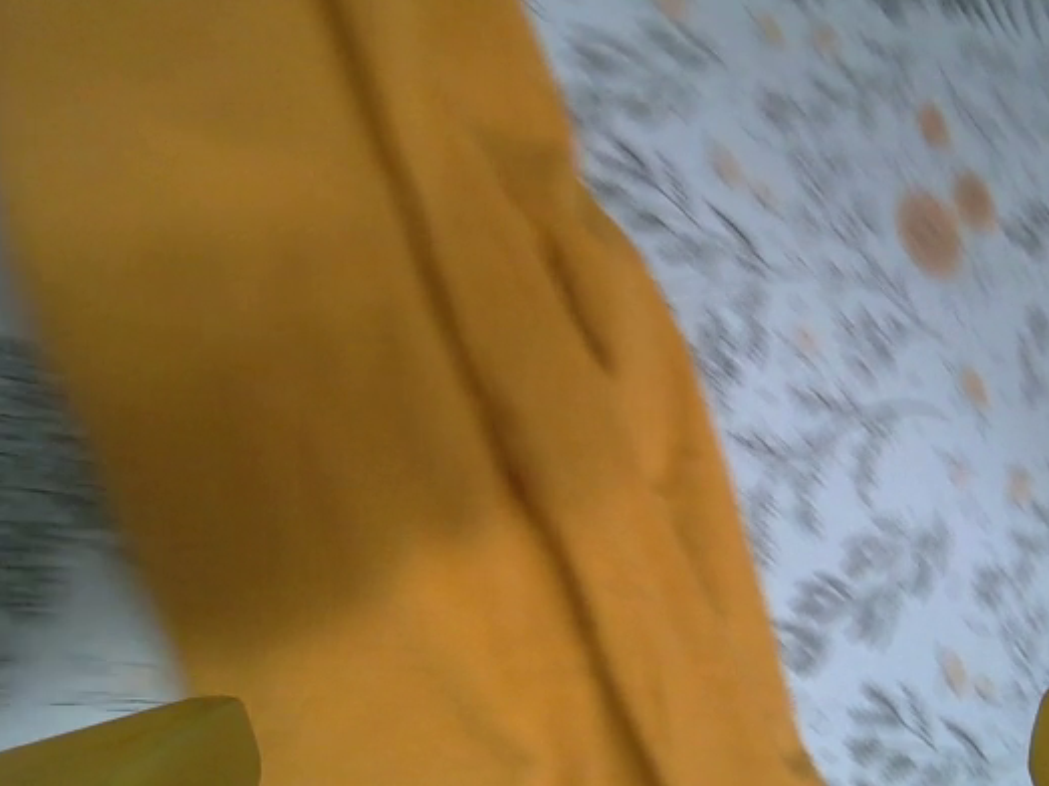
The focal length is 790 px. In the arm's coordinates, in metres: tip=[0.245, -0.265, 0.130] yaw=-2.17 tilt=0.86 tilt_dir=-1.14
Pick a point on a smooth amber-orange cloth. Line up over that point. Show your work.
Smooth amber-orange cloth: at (376, 374)
Spot straight below the gripper: (410, 689)
Gap right in the picture ≈ -0.014 m
Gap up in the picture ≈ 0.073 m
Picture right, in the arm's axes = (cos(yaw), sin(yaw)) = (cos(-2.17), sin(-2.17)) = (-0.564, -0.826)
Picture up, in the arm's axes = (-sin(yaw), cos(yaw)) = (0.826, -0.564)
Move = gap right · picture right + gap up · picture up = -0.014 · (-0.564, -0.826) + 0.073 · (0.826, -0.564) = (0.068, -0.030) m
New position = tip + move = (0.245, -0.265) + (0.068, -0.030) = (0.313, -0.295) m
Distance to move = √(0.068² + (-0.030)²) = 0.074 m
Already lined up (within 0.02 m)? 0.074 ≥ 0.02, so no
